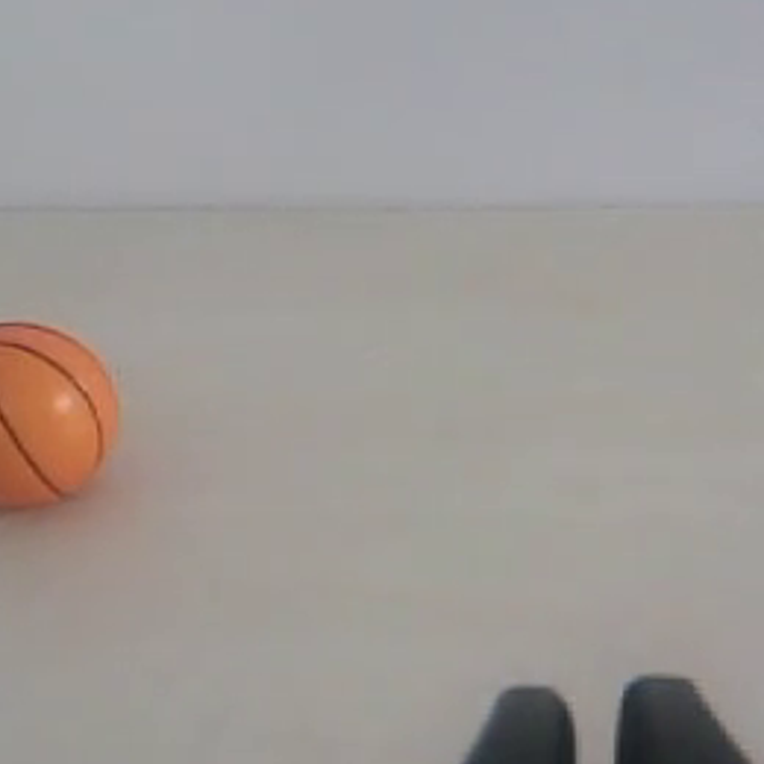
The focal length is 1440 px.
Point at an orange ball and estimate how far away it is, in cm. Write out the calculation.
Pixel: (16, 415)
Opposite edges: (16, 321), (16, 509)
Apparent size = 509 − 321 = 188 px
Real size ≈ 6.1 cm
Depth = focal length × real size ÷ apparent size = 1440 × 6.1 ÷ 188 = 46.7 cm
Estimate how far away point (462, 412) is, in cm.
54.0
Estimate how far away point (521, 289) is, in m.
0.628
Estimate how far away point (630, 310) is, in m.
0.610
